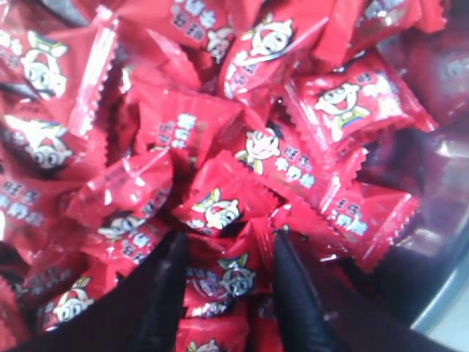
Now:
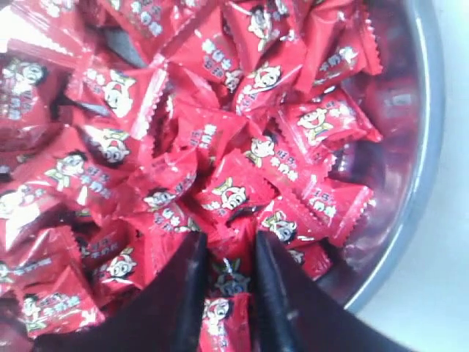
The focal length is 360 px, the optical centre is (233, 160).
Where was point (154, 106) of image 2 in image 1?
[101, 87]
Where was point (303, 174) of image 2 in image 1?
[322, 178]
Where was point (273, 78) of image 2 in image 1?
[281, 40]
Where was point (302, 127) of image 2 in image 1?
[322, 113]
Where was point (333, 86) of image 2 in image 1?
[365, 49]
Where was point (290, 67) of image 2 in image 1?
[308, 23]
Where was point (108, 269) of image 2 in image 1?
[55, 310]
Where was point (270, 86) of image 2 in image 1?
[276, 54]
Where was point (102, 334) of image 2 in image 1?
on the gripper
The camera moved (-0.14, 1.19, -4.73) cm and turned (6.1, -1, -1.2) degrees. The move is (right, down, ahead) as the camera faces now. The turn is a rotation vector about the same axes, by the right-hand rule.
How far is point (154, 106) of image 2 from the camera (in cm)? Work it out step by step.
Same point in image 1: (101, 87)
Lens distortion: small
Without the rotation = (101, 87) rotated by (-6.1, 1, 1.2) degrees = (111, 124)
Parallax in x = 111 - 154 = -43 px
Pixels from centre = 111 - 233 = -122 px
Depth = (focal length · move right - pixels from centre · move ahead) / parallax = (360 · (-0.14) - (-122) · (-4.73)) / (-43) = (-50.4 - 577.06) / (-43) = -627.46 / (-43) = 14.6 cm
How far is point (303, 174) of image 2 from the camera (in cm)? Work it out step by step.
Same point in image 1: (322, 178)
Lens distortion: small
Without the rotation = (322, 178) rotated by (-6.1, 1, 1.2) degrees = (329, 219)
Parallax in y = 219 - 174 = 45 px
Pixels from centre = 219 - 160 = 59 px
Depth = (focal length · move down - pixels from centre · move ahead) / parallax = (360 · 1.19 - 59 · (-4.73)) / 45 = (428.4 - (-279.07)) / 45 = 707.47 / 45 = 15.7 cm
